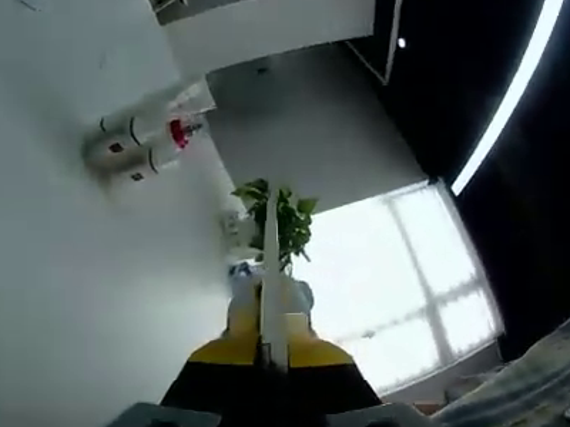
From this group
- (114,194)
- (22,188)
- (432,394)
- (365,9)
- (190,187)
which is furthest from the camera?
(365,9)

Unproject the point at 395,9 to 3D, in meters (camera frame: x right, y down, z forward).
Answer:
(1.085, -1.906, 2.235)

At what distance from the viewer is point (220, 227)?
3.545 ft

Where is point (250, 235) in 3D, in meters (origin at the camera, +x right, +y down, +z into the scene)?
(-0.131, 0.084, 1.131)

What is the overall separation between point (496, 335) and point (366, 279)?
1.475 m

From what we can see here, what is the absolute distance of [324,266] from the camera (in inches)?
100.74

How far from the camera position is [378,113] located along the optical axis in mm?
3099

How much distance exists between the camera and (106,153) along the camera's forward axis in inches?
12.95

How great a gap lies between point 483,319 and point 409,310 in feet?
2.635

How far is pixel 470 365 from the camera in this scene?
209.5 centimetres

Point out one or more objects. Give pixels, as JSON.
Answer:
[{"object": "green potted plant", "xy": [277, 218]}]

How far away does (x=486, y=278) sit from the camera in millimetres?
2371

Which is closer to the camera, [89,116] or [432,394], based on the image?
[89,116]

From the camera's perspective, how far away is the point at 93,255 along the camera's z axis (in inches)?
11.95

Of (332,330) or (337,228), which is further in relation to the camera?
(337,228)

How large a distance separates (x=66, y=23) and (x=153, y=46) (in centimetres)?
49.4

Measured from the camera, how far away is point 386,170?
9.329 feet

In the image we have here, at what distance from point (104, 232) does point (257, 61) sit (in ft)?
12.068
